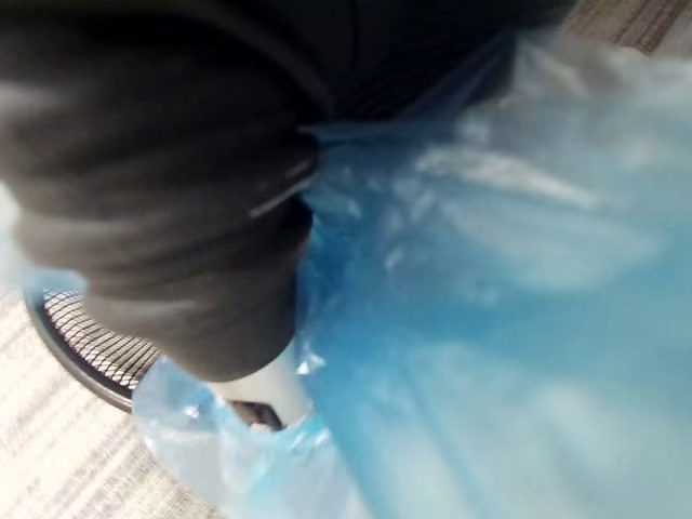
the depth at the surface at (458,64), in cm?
11.2 cm

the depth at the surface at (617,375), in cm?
14.1 cm

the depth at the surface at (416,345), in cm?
13.9 cm

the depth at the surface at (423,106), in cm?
11.0 cm

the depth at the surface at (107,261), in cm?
6.1 cm

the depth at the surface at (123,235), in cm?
8.0 cm

